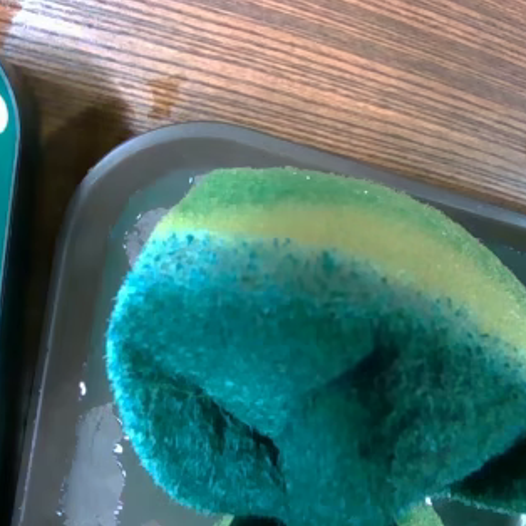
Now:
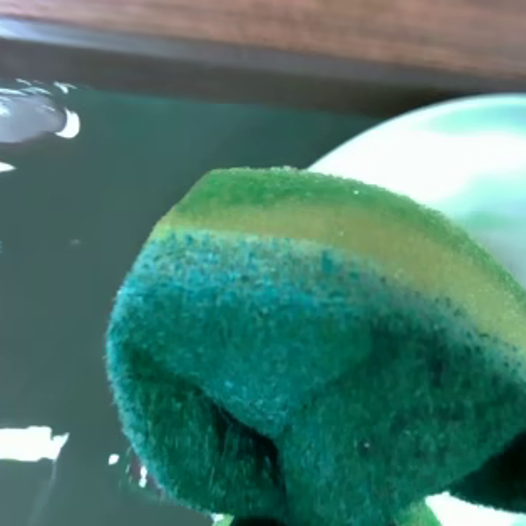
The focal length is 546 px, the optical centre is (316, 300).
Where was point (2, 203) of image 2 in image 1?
hidden
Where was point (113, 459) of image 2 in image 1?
hidden
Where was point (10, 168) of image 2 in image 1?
hidden
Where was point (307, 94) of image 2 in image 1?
[522, 239]
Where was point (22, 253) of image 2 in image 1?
hidden
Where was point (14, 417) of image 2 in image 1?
hidden
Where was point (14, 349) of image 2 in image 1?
hidden
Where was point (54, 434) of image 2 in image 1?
hidden
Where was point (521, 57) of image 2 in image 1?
out of view
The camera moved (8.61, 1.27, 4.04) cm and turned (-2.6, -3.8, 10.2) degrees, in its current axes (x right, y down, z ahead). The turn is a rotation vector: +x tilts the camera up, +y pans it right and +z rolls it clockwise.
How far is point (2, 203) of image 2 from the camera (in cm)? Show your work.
Same point in image 1: hidden, so can't triangulate
Depth ≈ 15.4 cm
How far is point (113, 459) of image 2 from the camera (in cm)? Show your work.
Same point in image 1: hidden, so can't triangulate
Depth ≈ 18.7 cm
